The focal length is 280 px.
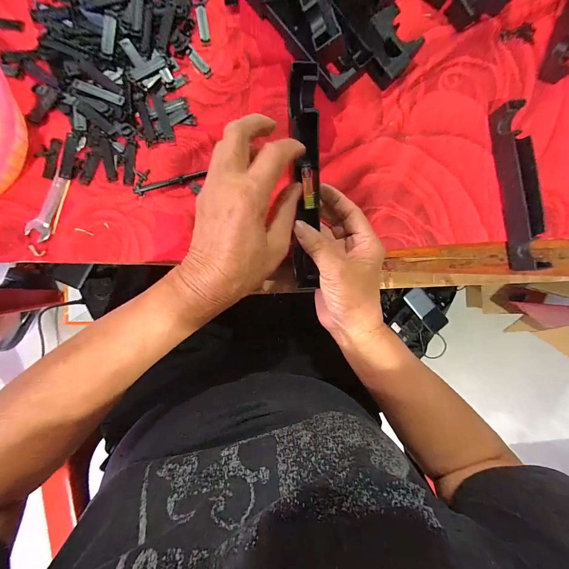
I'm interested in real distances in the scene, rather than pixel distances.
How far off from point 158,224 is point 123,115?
115 mm

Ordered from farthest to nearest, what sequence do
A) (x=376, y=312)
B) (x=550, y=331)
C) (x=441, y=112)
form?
(x=550, y=331) → (x=441, y=112) → (x=376, y=312)

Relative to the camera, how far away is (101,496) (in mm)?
215

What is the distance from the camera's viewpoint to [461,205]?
0.338m

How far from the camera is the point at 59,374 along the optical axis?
18.8 cm

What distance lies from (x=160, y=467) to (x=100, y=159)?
29.7 cm

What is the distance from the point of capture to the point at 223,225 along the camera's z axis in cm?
20.3

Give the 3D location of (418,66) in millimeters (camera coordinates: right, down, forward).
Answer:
(157, -256, 322)

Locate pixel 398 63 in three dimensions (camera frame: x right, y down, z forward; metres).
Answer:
(0.127, -0.245, 0.305)

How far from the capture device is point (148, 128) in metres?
0.292

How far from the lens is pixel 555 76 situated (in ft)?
1.113

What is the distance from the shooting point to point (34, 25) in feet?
0.913

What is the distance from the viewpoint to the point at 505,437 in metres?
0.906

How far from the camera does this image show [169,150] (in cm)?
29.6

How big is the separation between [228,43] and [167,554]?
0.450 m

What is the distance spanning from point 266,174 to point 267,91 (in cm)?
17.5

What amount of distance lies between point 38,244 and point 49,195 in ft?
0.167

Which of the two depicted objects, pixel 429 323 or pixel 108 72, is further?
pixel 429 323

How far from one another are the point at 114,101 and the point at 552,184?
0.532m

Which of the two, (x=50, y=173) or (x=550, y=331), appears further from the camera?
(x=550, y=331)

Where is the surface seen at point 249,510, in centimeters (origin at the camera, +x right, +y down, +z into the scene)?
(-2.4, 15.7, 19.1)

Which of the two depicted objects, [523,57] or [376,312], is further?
[523,57]

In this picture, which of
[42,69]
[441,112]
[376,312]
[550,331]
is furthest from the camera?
[550,331]
